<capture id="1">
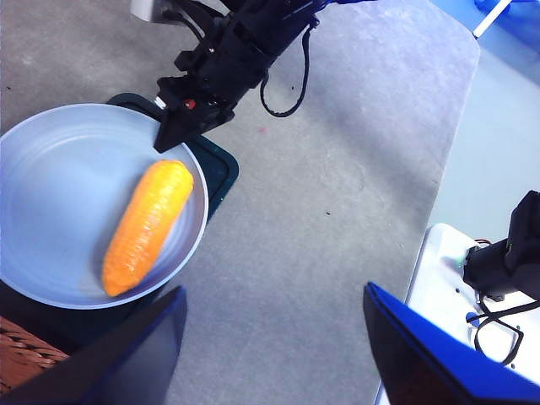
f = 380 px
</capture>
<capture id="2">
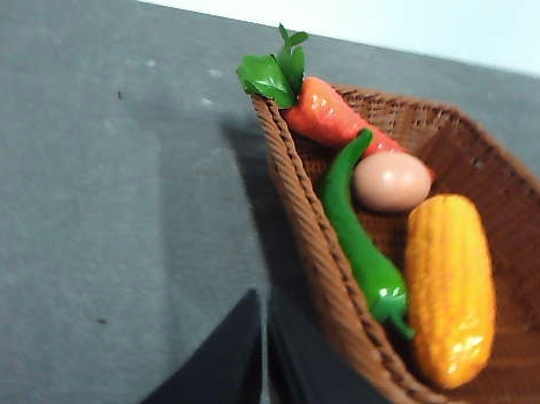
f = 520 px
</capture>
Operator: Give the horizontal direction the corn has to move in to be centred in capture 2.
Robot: Left
